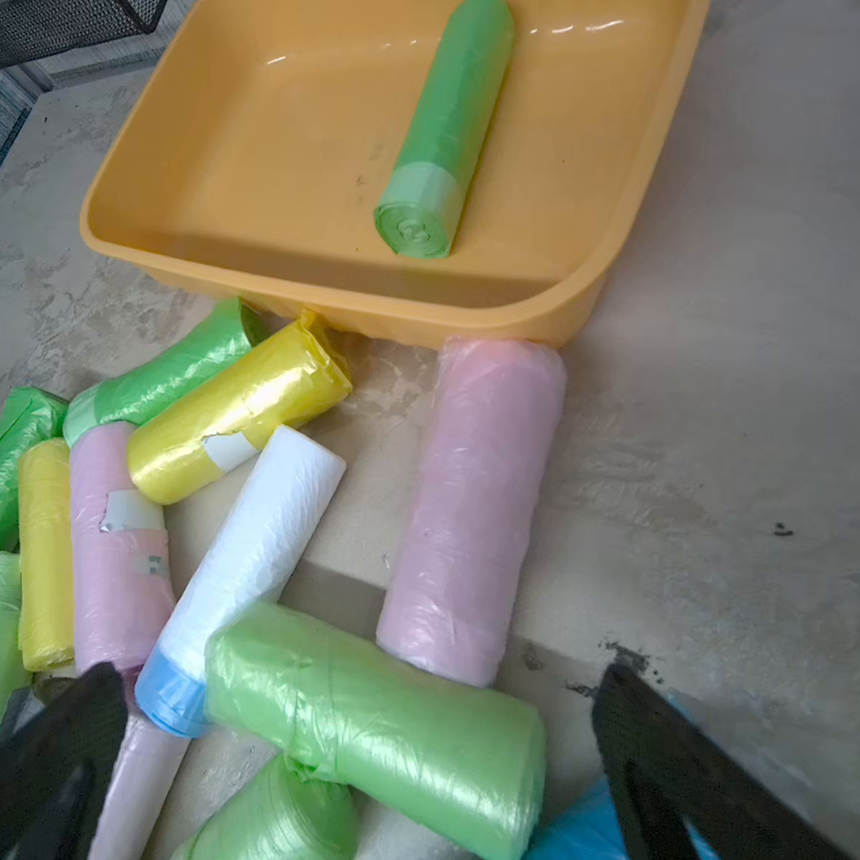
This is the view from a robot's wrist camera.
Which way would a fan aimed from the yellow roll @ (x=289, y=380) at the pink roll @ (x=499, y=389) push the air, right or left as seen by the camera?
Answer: right
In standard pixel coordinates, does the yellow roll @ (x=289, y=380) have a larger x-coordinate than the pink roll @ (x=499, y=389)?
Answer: no
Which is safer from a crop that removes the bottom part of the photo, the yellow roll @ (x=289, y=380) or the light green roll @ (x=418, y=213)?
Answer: the light green roll
